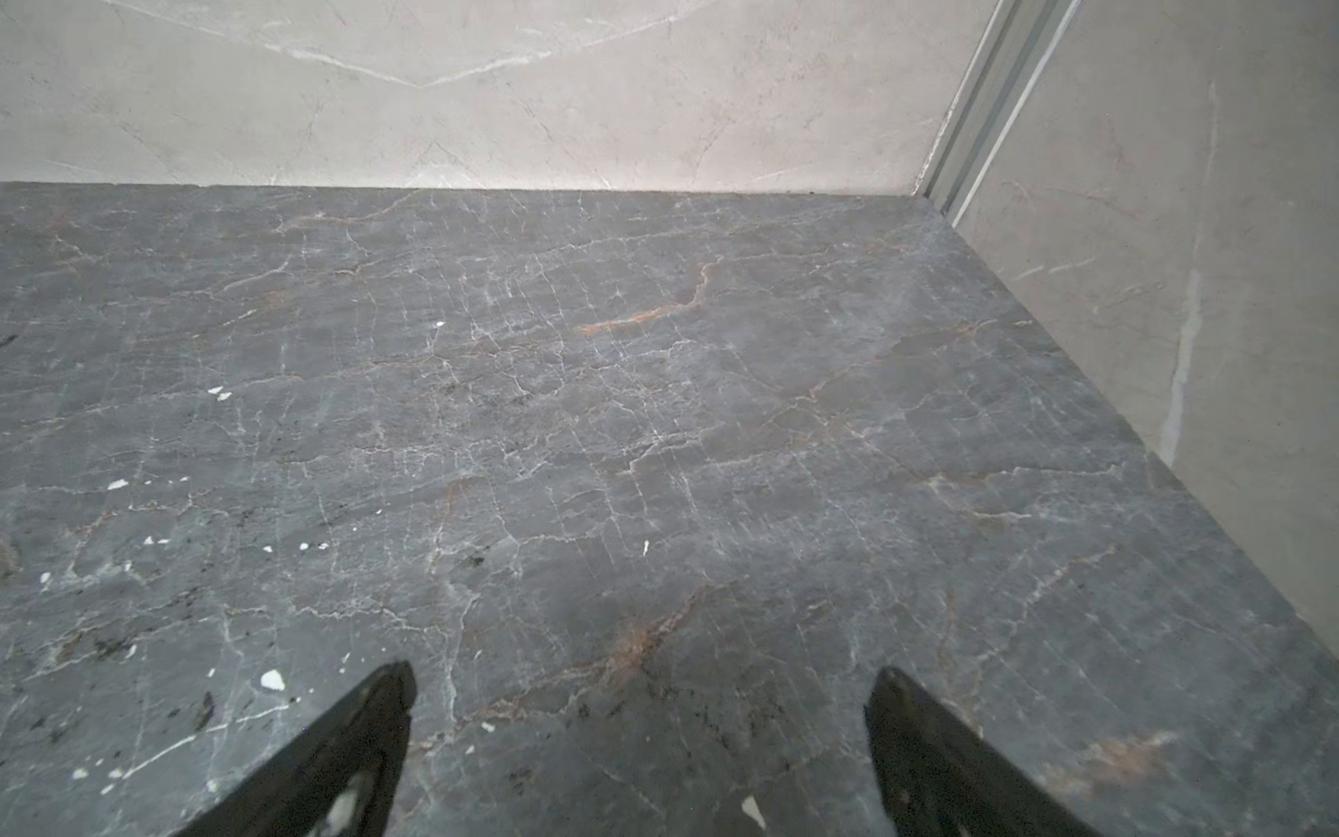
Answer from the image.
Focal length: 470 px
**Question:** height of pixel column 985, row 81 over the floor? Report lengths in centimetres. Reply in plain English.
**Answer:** Relative to the floor, the height of pixel column 985, row 81 is 7.2 centimeters.

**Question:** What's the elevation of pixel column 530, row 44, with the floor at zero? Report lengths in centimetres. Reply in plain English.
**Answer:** Measured up from the floor, pixel column 530, row 44 is at 8.2 centimeters.

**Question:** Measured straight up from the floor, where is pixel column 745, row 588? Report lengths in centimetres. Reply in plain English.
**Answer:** Relative to the floor, the height of pixel column 745, row 588 is 0.0 centimeters.

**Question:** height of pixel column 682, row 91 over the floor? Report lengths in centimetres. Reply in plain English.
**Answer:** Measured up from the floor, pixel column 682, row 91 is at 5.7 centimeters.

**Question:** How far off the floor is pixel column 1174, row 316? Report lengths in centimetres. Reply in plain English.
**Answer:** Relative to the floor, the height of pixel column 1174, row 316 is 1.7 centimeters.

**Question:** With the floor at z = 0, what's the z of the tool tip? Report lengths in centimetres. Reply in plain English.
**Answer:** The tool tip's height over the floor is 7.1 centimeters.

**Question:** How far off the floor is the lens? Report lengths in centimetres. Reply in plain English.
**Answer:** The lens's height over the floor is 17.5 centimeters.

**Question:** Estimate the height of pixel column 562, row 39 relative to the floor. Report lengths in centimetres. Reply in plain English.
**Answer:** Pixel column 562, row 39 is 8.6 centimeters above the floor.

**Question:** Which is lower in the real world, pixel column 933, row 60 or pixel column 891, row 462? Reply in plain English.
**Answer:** The one that's lower is pixel column 891, row 462.

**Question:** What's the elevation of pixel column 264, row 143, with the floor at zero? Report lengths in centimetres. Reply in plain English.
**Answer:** Pixel column 264, row 143 is 1.9 centimeters above the floor.

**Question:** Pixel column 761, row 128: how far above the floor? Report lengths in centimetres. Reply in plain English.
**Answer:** Relative to the floor, the height of pixel column 761, row 128 is 3.5 centimeters.

